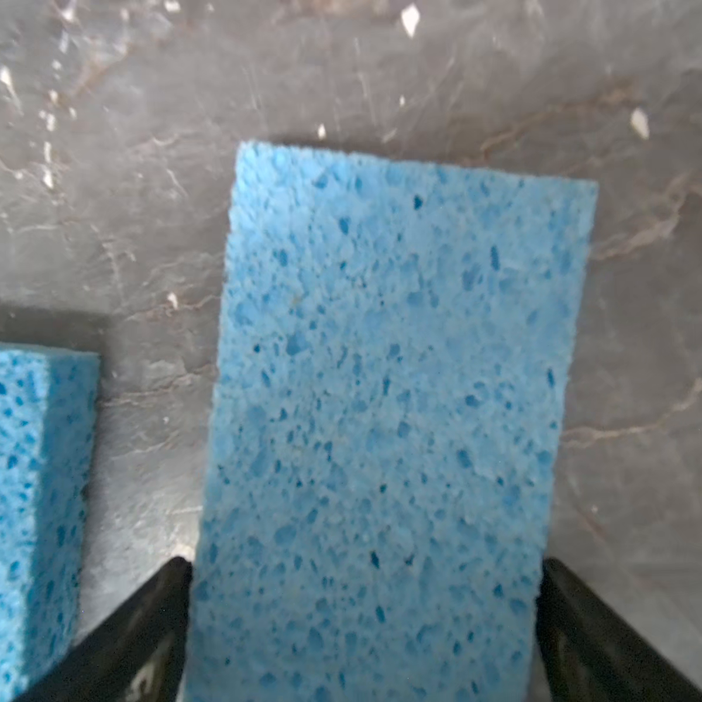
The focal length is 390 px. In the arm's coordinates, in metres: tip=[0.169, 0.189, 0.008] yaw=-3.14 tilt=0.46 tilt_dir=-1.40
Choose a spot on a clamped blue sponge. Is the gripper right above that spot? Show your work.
Clamped blue sponge: at (386, 395)
Spot straight below the gripper: (373, 564)
Gap right in the image ≈ 0.004 m
Gap up in the image ≈ 0.043 m
Image right, in the arm's axes = (cos(yaw), sin(yaw)) = (cos(-3.14), sin(-3.14)) = (-1.000, -0.002)
Image up, in the arm's axes = (-sin(yaw), cos(yaw)) = (0.002, -1.000)
Move = gap right × image right + gap up × image up = 0.004 × (-1.000, -0.002) + 0.043 × (0.002, -1.000) = (-0.004, -0.043) m
New position = tip + move = (0.169, 0.189) + (-0.004, -0.043) = (0.165, 0.146) m
Length of the move = √((-0.004)² + (-0.043)²) = 0.043 m
Lined up (within 0.02 m)? 0.043 ≥ 0.02, so no
